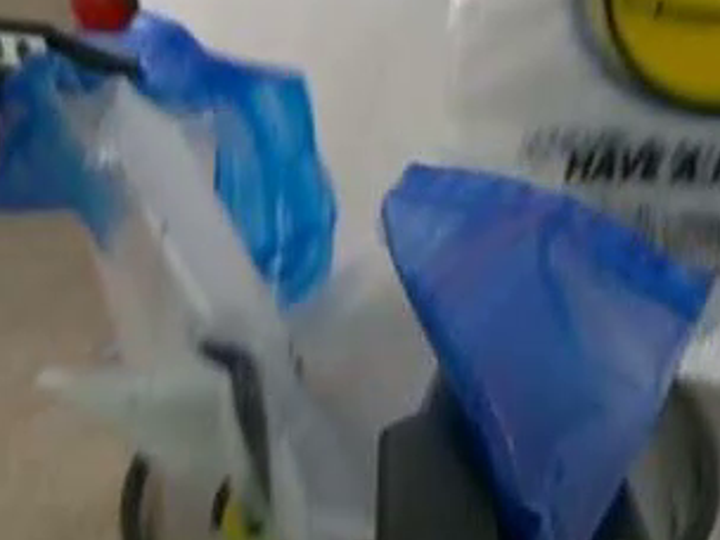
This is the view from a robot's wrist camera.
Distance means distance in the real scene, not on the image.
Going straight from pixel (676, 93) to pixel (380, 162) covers thirteen inches.
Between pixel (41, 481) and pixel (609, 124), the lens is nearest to pixel (609, 124).
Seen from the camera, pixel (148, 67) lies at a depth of thirteen inches.
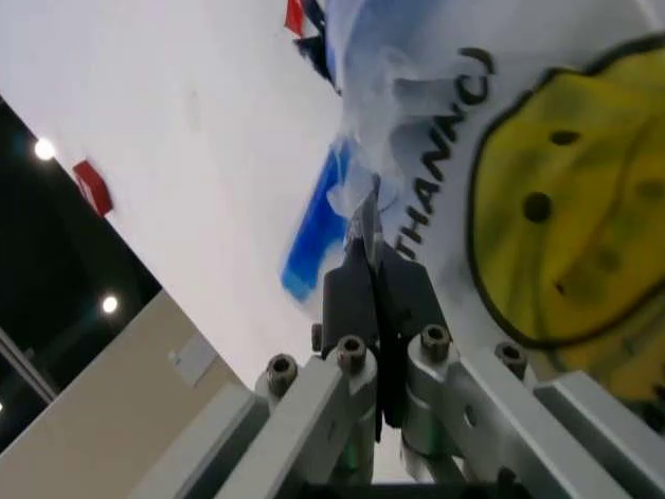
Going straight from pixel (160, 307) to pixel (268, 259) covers eighty inches.
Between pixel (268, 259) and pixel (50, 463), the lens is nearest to pixel (268, 259).
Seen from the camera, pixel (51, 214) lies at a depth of one hundred twenty-two inches.
